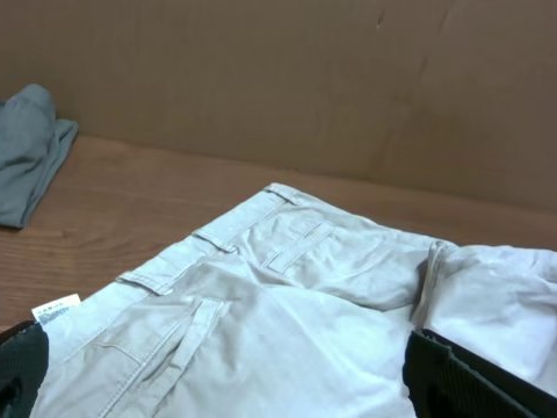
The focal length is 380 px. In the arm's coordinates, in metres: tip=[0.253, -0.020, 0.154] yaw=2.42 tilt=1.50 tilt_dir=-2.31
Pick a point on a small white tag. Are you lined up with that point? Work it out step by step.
Small white tag: at (48, 311)
Where the gripper would land if lowered straight down: below the image
Offset right in the image ≈ -0.107 m
Offset up in the image ≈ 0.149 m
Image right, in the arm's axes = (cos(yaw), sin(yaw)) = (cos(2.42), sin(2.42)) = (-0.751, 0.661)
Image up, in the arm's axes = (-sin(yaw), cos(yaw)) = (-0.661, -0.751)
Move = offset right × image right + offset up × image up = -0.107 × (-0.751, 0.661) + 0.149 × (-0.661, -0.751) = (-0.018, -0.183) m
New position = tip + move = (0.253, -0.020) + (-0.018, -0.183) = (0.235, -0.203) m
Distance to move = √((-0.018)² + (-0.183)²) = 0.184 m
Lined up (within 0.02 m)? 0.184 ≥ 0.02, so no
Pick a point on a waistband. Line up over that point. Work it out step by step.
Waistband: at (73, 329)
Where the gripper would land if lowered straight down: below the image
Offset right in the image ≈ -0.083 m
Offset up in the image ≈ 0.136 m
Image right, in the arm's axes = (cos(yaw), sin(yaw)) = (cos(2.42), sin(2.42)) = (-0.751, 0.661)
Image up, in the arm's axes = (-sin(yaw), cos(yaw)) = (-0.661, -0.751)
Move = offset right × image right + offset up × image up = -0.083 × (-0.751, 0.661) + 0.136 × (-0.661, -0.751) = (-0.028, -0.157) m
New position = tip + move = (0.253, -0.020) + (-0.028, -0.157) = (0.225, -0.177) m
Distance to move = √((-0.028)² + (-0.157)²) = 0.159 m
Lined up before moving (within 0.02 m)? 0.159 ≥ 0.02, so no
